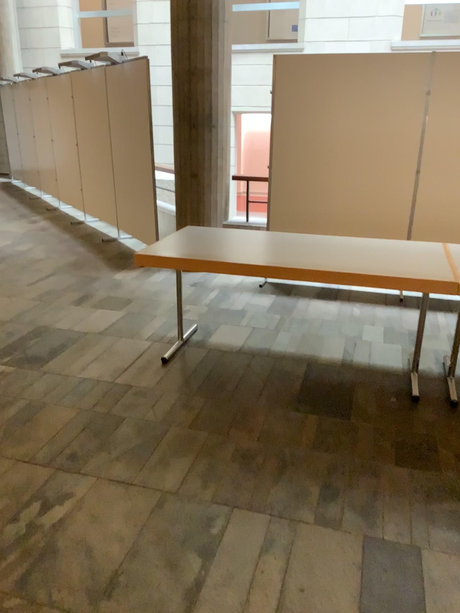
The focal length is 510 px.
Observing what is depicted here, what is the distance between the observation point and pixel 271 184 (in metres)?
4.54

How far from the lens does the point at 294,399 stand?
2.85 metres

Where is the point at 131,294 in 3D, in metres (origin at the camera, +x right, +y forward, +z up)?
(-0.86, 4.43, 0.09)

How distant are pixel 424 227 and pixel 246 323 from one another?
1745mm

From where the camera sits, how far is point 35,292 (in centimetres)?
439

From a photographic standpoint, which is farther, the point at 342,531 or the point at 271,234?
the point at 271,234

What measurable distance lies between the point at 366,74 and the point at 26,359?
10.9ft

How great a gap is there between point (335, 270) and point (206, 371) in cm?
105

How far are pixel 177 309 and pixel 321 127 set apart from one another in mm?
2041

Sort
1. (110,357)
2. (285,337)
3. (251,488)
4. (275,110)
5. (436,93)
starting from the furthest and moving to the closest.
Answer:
(275,110) → (436,93) → (285,337) → (110,357) → (251,488)

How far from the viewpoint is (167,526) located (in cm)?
196

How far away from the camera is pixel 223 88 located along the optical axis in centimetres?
456

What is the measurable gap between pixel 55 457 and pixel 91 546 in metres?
0.59

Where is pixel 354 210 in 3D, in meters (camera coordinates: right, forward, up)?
(1.06, 4.39, 0.81)

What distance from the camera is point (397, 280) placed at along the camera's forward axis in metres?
2.51

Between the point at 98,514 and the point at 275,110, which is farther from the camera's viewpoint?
the point at 275,110

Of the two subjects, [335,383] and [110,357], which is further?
[110,357]

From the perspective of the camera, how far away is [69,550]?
1.85m

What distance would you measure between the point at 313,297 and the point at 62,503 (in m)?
2.84

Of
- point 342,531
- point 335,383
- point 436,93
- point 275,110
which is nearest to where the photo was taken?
point 342,531

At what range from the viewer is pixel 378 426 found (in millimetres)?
2609

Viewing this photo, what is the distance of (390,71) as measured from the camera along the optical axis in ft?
13.1

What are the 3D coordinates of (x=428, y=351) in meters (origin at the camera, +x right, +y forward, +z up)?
(1.32, 3.42, -0.32)
